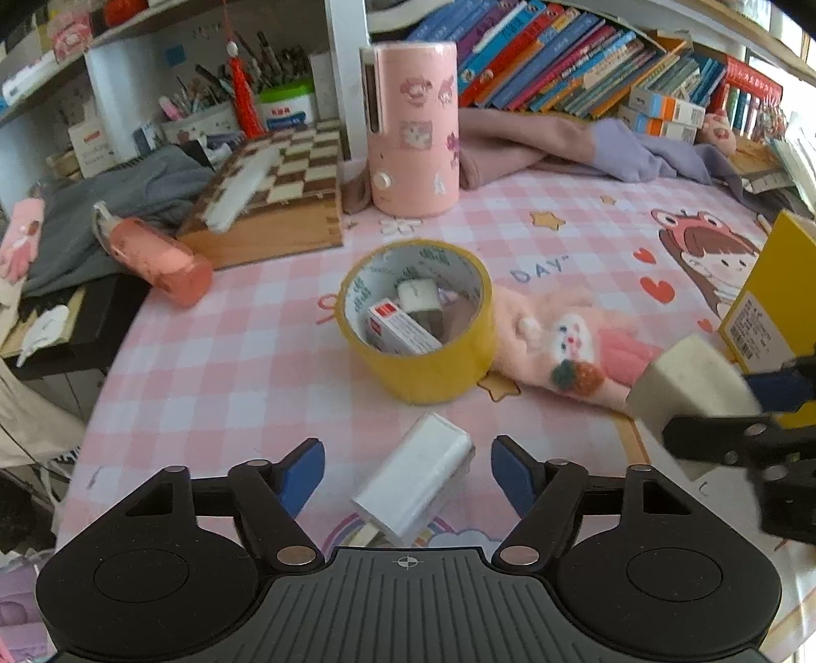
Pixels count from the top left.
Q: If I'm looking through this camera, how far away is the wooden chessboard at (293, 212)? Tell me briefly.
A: 28.3 centimetres from the camera.
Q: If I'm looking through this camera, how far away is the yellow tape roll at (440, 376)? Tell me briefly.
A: 18.7 centimetres from the camera.
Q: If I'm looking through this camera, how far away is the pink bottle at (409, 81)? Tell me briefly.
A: 24.2 centimetres from the camera.
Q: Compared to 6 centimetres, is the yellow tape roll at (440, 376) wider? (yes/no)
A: Yes.
